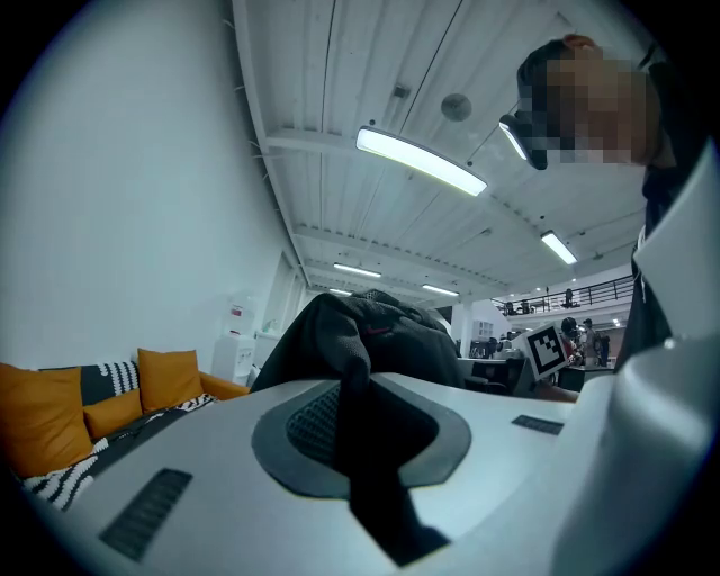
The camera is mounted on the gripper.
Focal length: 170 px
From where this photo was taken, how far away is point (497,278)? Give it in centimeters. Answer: That's 294.2 centimeters.
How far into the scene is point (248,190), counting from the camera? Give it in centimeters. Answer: It's about 140.8 centimeters away.
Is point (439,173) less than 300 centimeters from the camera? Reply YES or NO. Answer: YES
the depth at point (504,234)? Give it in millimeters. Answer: Roughly 1838 millimeters from the viewpoint.
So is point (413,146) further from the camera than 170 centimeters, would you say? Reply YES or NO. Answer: NO
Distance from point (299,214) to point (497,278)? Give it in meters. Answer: roughly 4.076 meters
